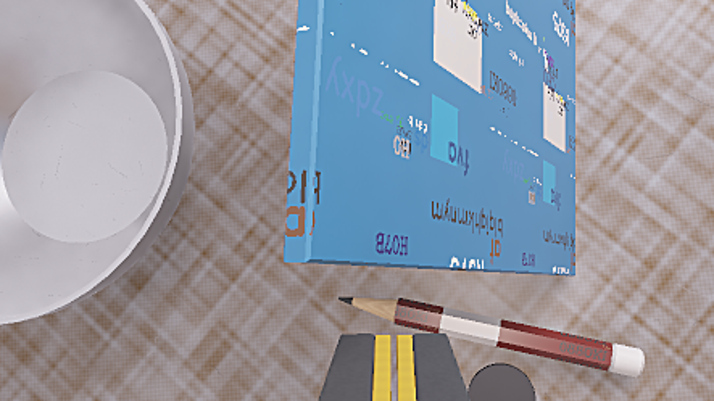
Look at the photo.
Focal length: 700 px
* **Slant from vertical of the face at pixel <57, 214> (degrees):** 90
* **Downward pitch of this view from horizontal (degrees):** 79
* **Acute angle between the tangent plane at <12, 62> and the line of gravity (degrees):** 38
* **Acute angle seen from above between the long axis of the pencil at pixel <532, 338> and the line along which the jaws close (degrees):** 12
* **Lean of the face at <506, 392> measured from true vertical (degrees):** 90
